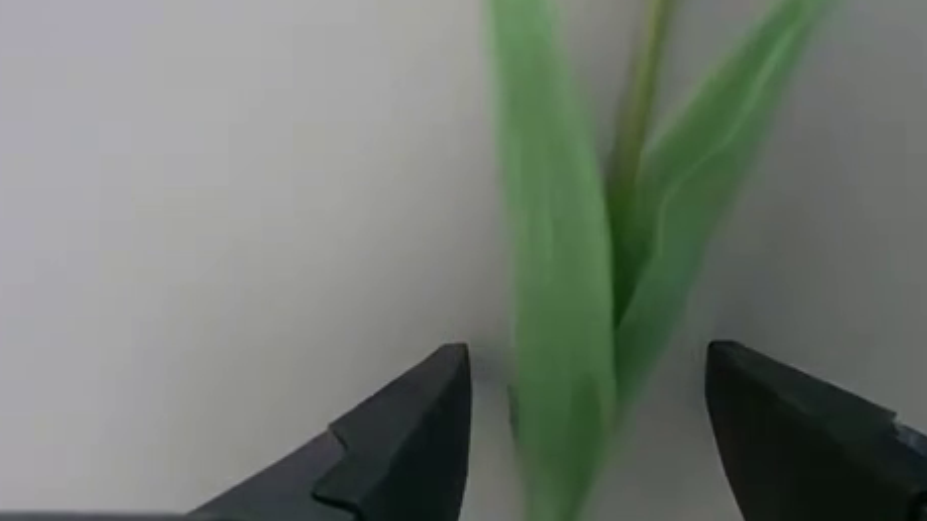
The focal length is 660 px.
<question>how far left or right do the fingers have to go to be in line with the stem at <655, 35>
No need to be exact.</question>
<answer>About 0.01m right.</answer>
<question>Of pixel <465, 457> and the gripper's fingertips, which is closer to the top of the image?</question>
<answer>The gripper's fingertips are nearer the top of the image than pixel <465, 457>.</answer>
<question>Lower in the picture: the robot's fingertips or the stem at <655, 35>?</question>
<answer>In the picture, the robot's fingertips appear lower than the stem at <655, 35>.</answer>
